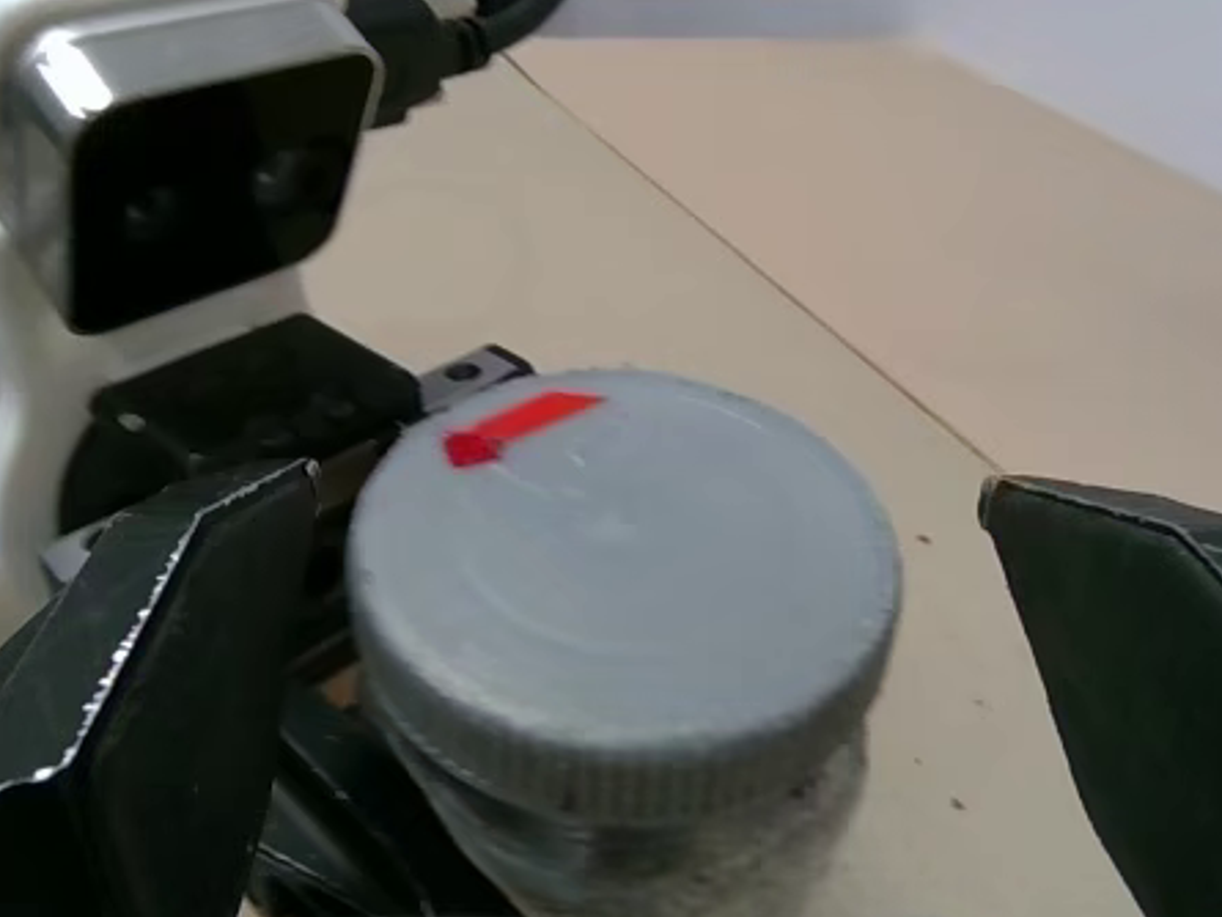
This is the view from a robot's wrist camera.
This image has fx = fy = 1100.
Question: How wide does the hand have to open to take the grey ribbed lid @ [624, 569]?
Answer: 0.047 m

Question: How far into the scene is the grey ribbed lid @ [624, 569], counting from the camera?
Answer: 0.095 m

